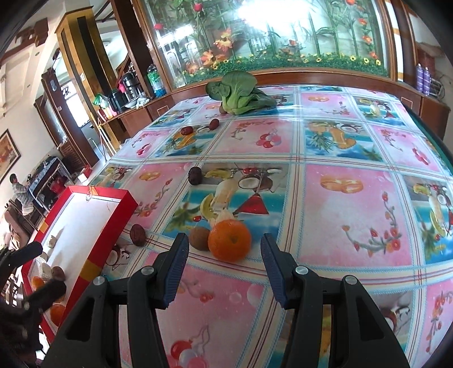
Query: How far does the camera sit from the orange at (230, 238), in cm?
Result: 12.9cm
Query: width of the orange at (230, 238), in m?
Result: 0.034m
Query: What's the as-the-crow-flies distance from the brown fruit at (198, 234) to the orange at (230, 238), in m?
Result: 0.035m
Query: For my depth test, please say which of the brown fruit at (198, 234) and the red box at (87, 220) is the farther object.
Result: the red box
